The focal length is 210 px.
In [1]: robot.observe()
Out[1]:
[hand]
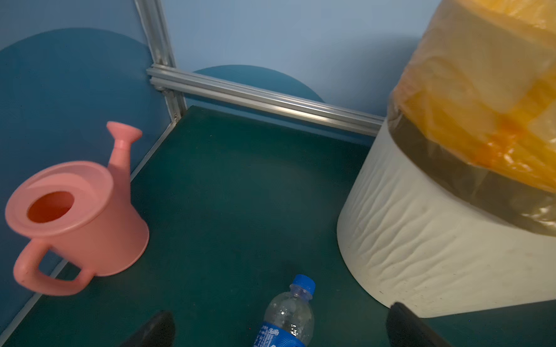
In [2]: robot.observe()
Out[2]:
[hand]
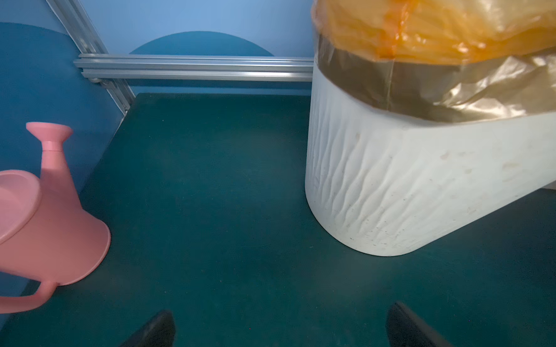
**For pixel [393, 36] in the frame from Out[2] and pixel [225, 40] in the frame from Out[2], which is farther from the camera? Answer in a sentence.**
Pixel [225, 40] in the frame from Out[2] is the farther one.

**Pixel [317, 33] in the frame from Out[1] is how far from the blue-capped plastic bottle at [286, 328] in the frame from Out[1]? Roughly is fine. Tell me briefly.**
approx 17 in

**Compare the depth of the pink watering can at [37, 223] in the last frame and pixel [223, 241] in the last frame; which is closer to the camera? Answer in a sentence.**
The pink watering can at [37, 223] in the last frame is closer.

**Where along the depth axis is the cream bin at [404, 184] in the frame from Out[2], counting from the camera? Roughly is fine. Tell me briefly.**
7 in, roughly.

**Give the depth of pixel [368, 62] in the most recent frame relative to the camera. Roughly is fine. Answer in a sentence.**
It's roughly 5 in from the lens.

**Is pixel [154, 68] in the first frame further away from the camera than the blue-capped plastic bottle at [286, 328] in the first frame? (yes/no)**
Yes.

